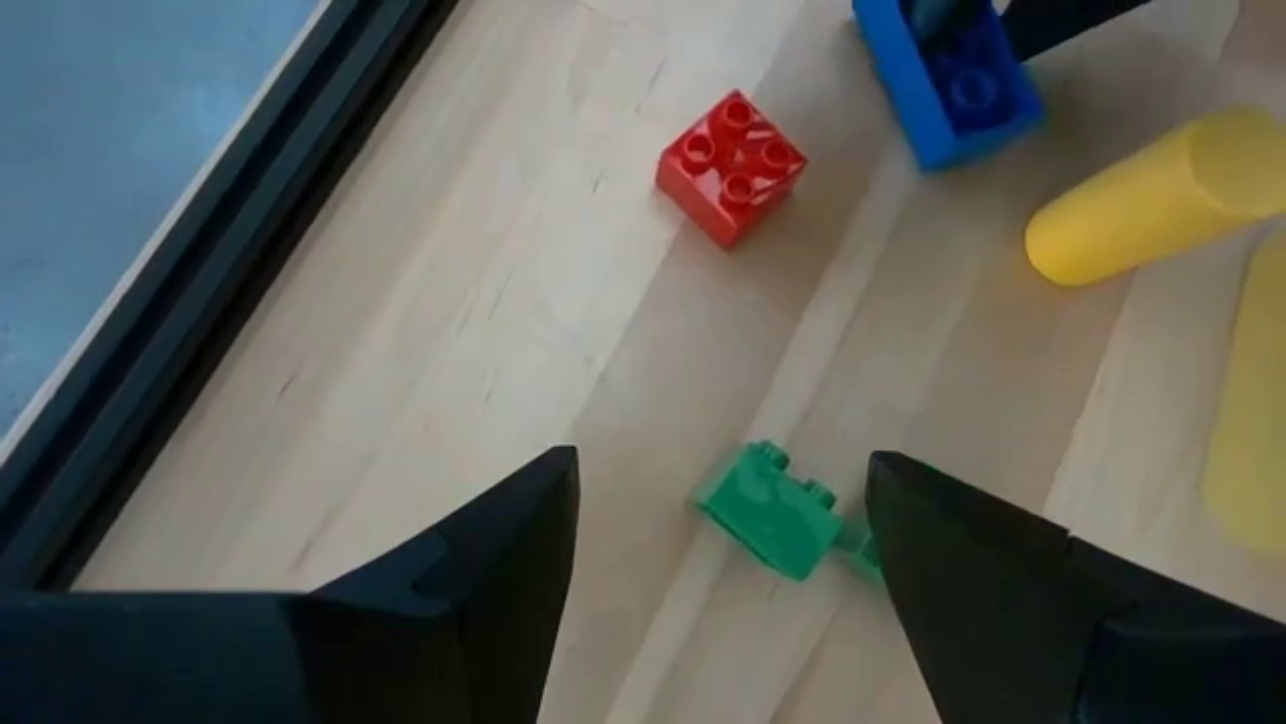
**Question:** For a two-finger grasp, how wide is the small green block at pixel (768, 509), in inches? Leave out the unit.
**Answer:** 0.9

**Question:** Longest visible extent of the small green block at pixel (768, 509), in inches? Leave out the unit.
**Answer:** 1.3

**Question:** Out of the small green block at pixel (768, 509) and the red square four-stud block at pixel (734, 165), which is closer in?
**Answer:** small green block

